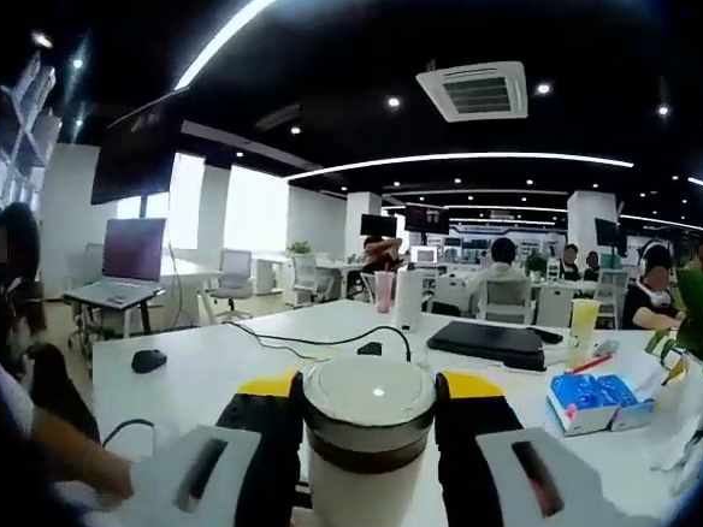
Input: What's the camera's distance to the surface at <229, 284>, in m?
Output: 3.007 m
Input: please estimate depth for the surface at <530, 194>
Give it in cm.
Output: 476.0 cm
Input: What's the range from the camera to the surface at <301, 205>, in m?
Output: 6.078 m
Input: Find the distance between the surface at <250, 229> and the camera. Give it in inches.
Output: 201.6 in
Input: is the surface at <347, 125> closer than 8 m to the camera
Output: yep
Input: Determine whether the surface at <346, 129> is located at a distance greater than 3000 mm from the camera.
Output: yep
